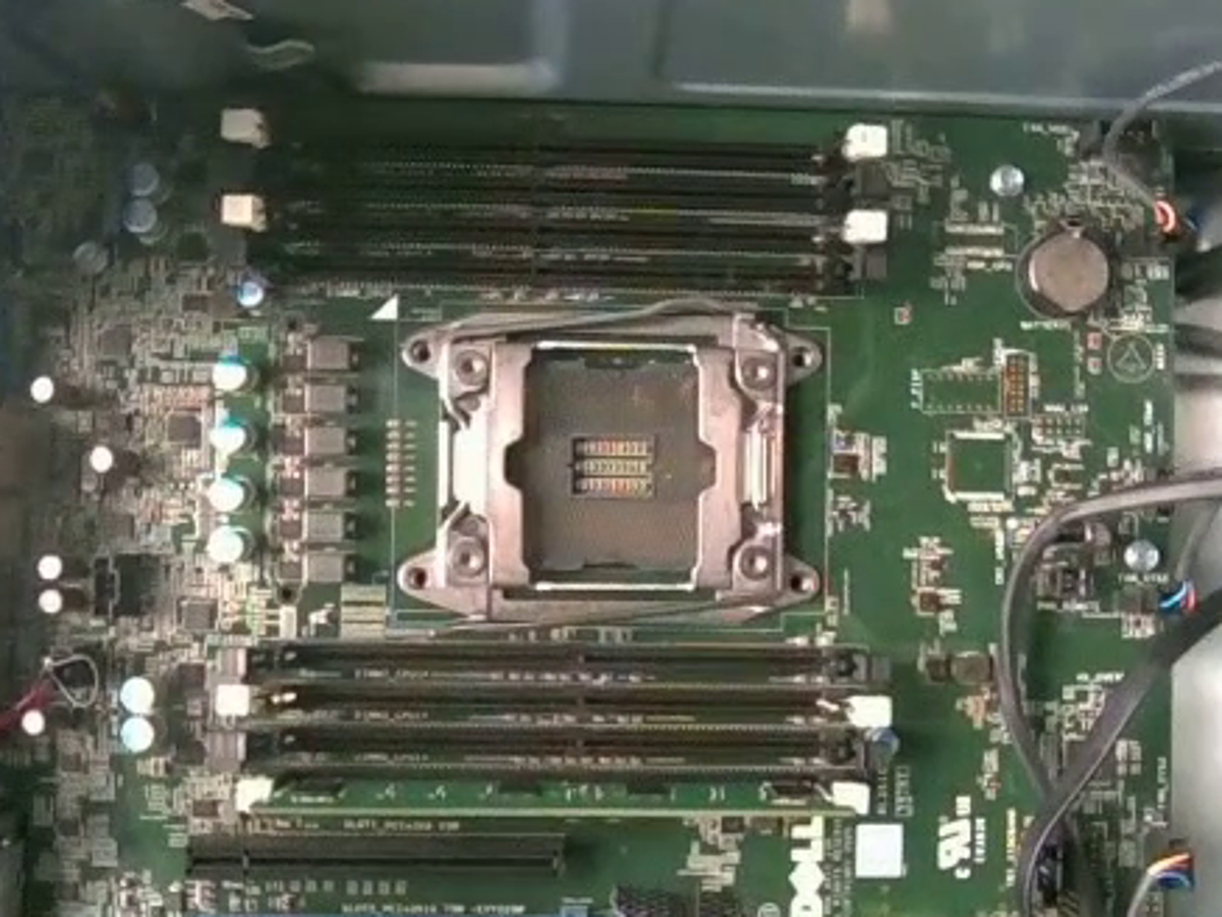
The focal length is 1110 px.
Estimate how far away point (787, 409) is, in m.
0.277
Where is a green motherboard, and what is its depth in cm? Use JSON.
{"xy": [541, 487], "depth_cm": 27.2}
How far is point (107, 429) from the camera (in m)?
0.271
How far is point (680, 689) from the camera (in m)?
0.271
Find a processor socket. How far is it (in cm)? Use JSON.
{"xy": [611, 443], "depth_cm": 27.3}
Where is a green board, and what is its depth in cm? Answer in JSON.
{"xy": [957, 415], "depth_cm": 27.9}
